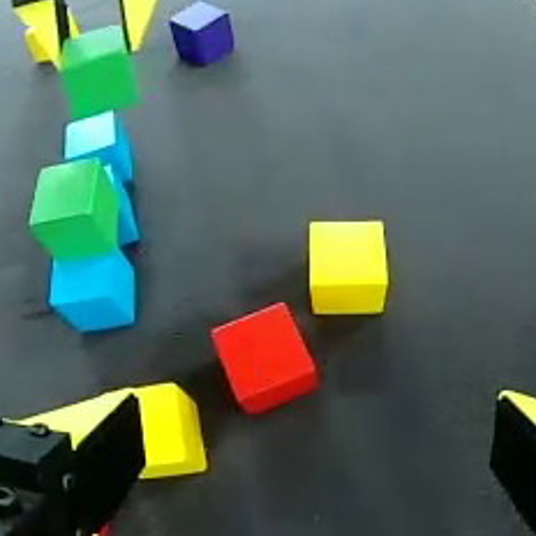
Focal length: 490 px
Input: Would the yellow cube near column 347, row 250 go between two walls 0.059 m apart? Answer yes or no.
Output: Yes
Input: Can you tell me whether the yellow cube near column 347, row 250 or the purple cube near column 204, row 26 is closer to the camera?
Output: That's the yellow cube.
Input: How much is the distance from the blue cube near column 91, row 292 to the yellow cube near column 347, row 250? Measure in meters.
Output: That's roughly 0.108 m.
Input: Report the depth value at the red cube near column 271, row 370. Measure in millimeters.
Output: It's 168 mm away.
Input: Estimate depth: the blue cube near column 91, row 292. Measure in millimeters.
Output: Close to 186 mm.
